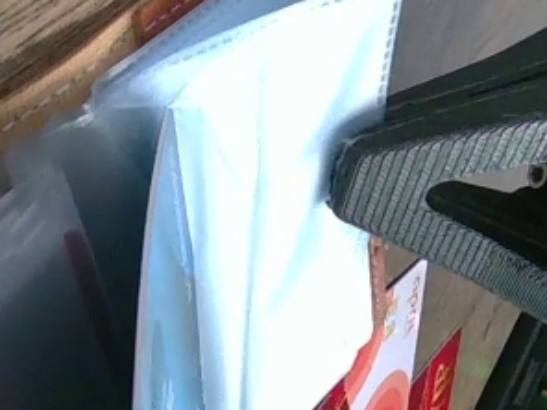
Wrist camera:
The camera sees point (379, 10) at a depth of twelve centimetres.
The camera sees point (54, 76) at a depth of nine centimetres.
The camera sees point (204, 355) at a depth of twelve centimetres.
